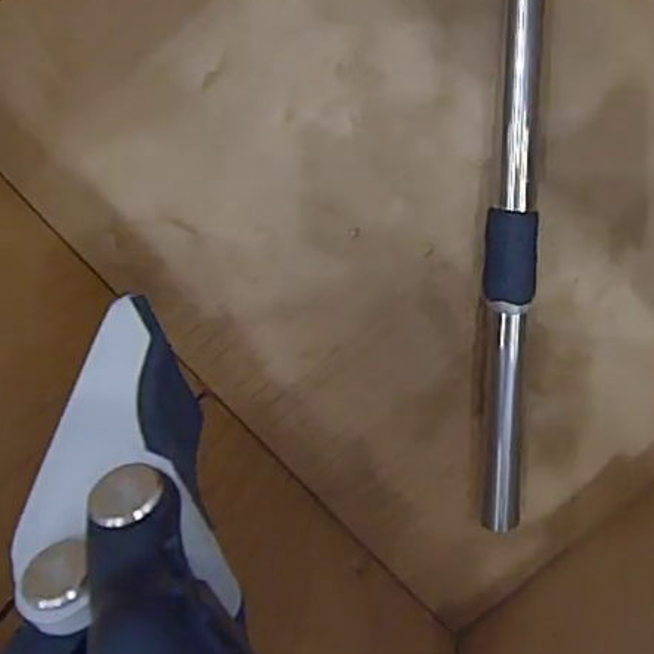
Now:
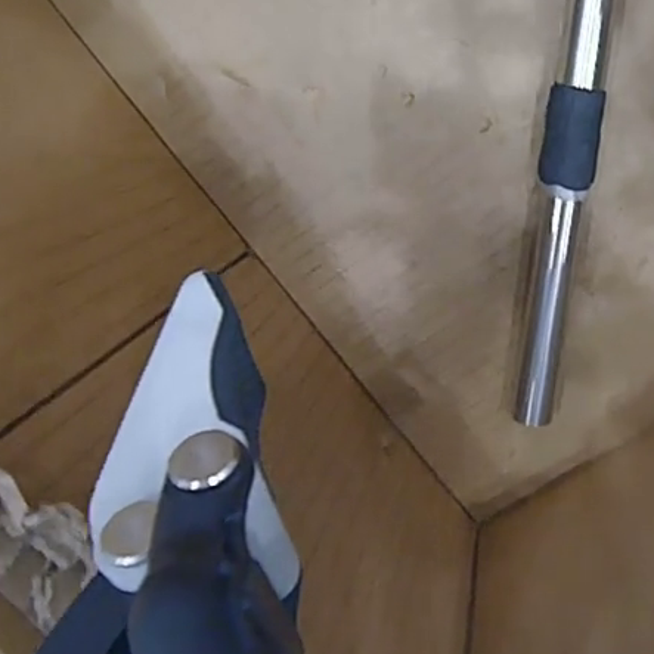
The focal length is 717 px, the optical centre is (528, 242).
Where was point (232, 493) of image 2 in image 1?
on the gripper
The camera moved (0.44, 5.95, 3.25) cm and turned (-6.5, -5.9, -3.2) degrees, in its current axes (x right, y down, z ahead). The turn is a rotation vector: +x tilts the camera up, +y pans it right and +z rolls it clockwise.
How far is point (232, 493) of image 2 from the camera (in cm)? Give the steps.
Match in image 1: it moves with the camera, so can't triangulate
Depth ≈ 8.5 cm
